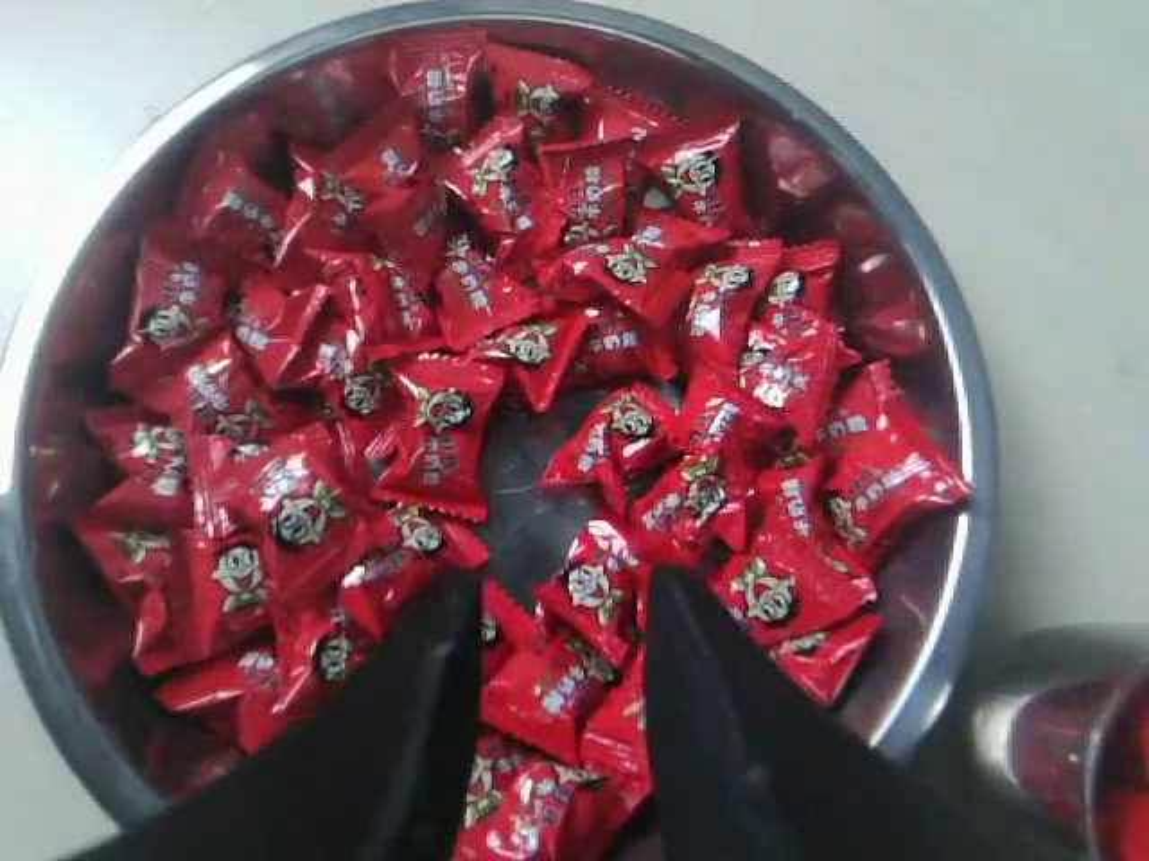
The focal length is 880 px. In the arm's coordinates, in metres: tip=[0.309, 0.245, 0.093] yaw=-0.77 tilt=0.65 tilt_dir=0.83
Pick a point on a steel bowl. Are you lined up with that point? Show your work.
Steel bowl: at (137, 757)
Where the gripper would land if lowered straight down: (569, 640)
Error right in the picture ≈ -0.089 m
Error up in the picture ≈ -0.025 m
Picture right, in the arm's axes = (cos(yaw), sin(yaw)) = (cos(-0.77), sin(-0.77)) = (0.718, -0.696)
Picture up, in the arm's axes = (-sin(yaw), cos(yaw)) = (0.696, 0.718)
Move = error right × picture right + error up × picture up = -0.089 × (0.718, -0.696) + (-0.025) × (0.696, 0.718) = (-0.081, 0.044) m
Target = tip + move = (0.309, 0.245) + (-0.081, 0.044) = (0.228, 0.289) m
Length of the move = √((-0.081)² + 0.044²) = 0.092 m
Lined up (within 0.02 m)? 0.092 ≥ 0.02, so no
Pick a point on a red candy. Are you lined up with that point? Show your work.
Red candy: at (449, 393)
Where the gripper would land if lowered straight down: (569, 640)
Error right in the picture ≈ -0.032 m
Error up in the picture ≈ 0.060 m
Picture right, in the arm's axes = (cos(yaw), sin(yaw)) = (cos(-0.77), sin(-0.77)) = (0.718, -0.696)
Picture up, in the arm's axes = (-sin(yaw), cos(yaw)) = (0.696, 0.718)
Move = error right × picture right + error up × picture up = -0.032 × (0.718, -0.696) + 0.060 × (0.696, 0.718) = (0.019, 0.065) m
Target = tip + move = (0.309, 0.245) + (0.019, 0.065) = (0.328, 0.310) m
Length of the move = √(0.019² + 0.065²) = 0.068 m
Lined up (within 0.02 m)? 0.068 ≥ 0.02, so no
